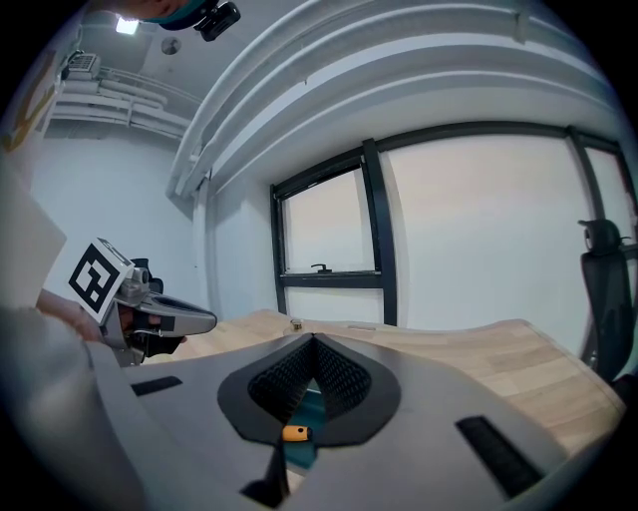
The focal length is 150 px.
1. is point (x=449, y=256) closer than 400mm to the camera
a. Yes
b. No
b
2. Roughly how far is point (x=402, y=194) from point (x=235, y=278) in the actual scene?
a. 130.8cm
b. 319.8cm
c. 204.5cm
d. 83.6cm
a
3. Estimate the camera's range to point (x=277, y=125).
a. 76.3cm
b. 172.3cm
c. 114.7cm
a
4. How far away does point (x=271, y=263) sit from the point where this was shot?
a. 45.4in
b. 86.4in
a
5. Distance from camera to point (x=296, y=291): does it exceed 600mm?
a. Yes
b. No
a
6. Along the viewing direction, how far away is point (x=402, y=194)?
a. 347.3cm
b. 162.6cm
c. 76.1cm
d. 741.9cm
c
